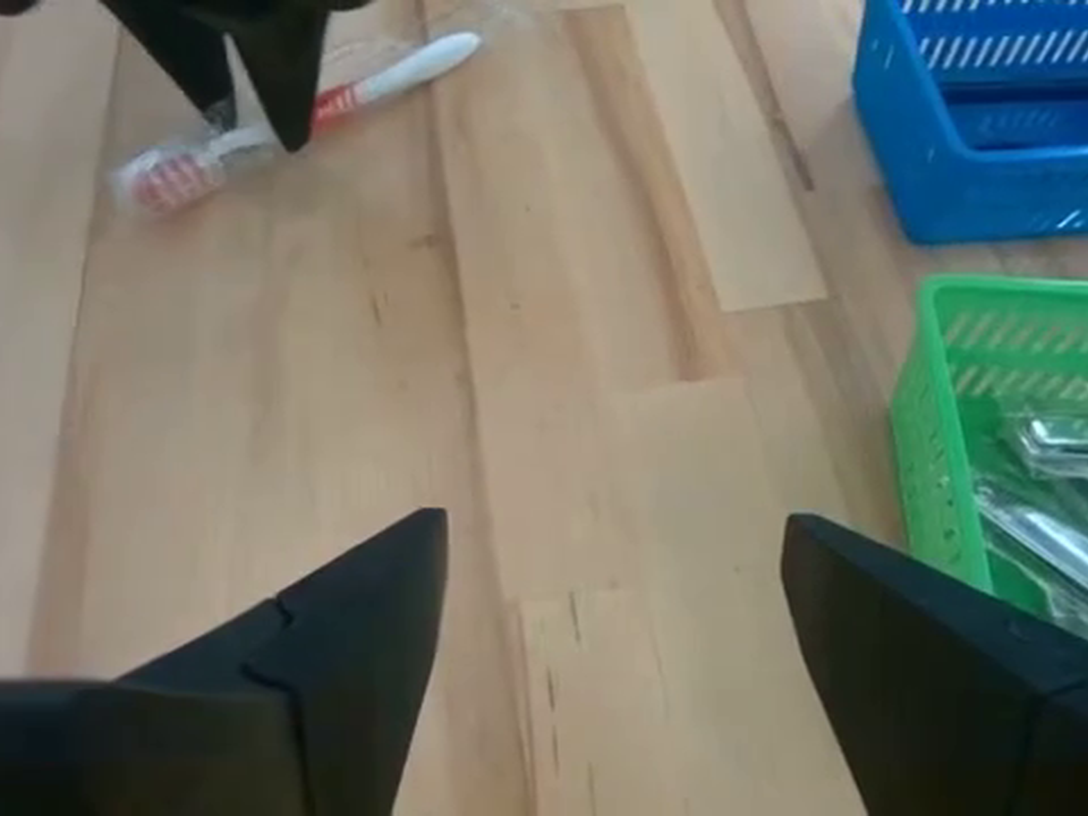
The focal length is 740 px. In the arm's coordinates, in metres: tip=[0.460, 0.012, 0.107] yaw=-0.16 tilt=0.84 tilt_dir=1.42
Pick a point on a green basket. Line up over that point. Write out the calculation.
Green basket: pixel (1021, 388)
Going straight down, the gripper lands at: (597, 664)
Error right in the picture ≈ 0.139 m
Error up in the picture ≈ 0.084 m
Picture right, in the arm's axes = (cos(yaw), sin(yaw)) = (cos(-0.16), sin(-0.16)) = (0.987, -0.159)
Picture up, in the arm's axes = (-sin(yaw), cos(yaw)) = (0.159, 0.987)
Move = error right · picture right + error up · picture up = 0.139 · (0.987, -0.159) + 0.084 · (0.159, 0.987) = (0.151, 0.061) m
Target = tip + move = (0.460, 0.012) + (0.151, 0.061) = (0.611, 0.073) m
Length of the move = √(0.151² + 0.061²) = 0.163 m
Lined up before the move (within 0.02 m)? 0.163 ≥ 0.02, so no
